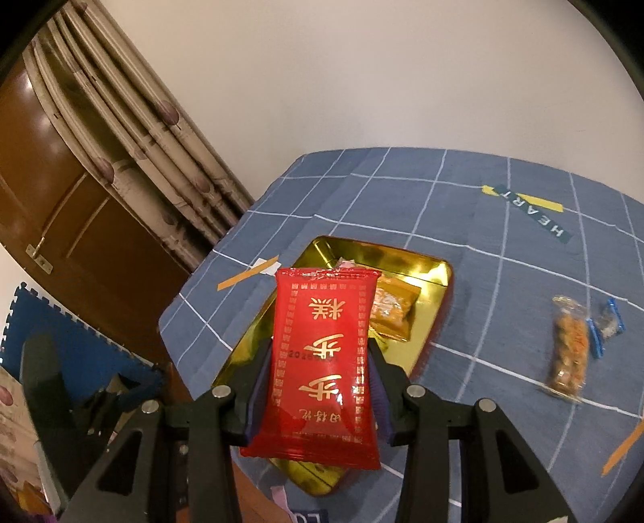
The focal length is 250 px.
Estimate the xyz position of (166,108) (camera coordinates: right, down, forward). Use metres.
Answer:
(-0.604, -0.676, 0.671)

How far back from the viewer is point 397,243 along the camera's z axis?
0.311m

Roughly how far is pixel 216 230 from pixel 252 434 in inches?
42.75

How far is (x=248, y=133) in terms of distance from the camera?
0.689 meters

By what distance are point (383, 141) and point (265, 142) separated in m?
0.409

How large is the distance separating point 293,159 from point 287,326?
700mm

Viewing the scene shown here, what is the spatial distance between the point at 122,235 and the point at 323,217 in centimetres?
89.2

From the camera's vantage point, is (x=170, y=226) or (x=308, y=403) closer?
(x=308, y=403)

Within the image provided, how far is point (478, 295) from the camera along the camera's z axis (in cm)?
22.1

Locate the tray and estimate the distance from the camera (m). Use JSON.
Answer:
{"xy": [437, 278], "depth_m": 0.239}

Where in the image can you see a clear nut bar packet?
(568, 348)

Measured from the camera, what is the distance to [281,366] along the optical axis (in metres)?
0.106

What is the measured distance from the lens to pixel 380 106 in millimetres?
392

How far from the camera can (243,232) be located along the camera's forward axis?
51.4cm

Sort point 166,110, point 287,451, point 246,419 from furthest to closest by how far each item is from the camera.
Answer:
point 166,110, point 287,451, point 246,419

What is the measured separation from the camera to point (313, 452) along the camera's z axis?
89 mm

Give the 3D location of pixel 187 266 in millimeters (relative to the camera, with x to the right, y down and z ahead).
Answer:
(-583, -55, 1001)

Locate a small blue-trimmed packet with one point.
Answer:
(610, 322)

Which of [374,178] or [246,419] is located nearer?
[246,419]

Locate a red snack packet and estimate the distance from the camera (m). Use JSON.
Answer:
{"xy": [322, 354], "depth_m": 0.107}

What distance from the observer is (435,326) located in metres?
0.199
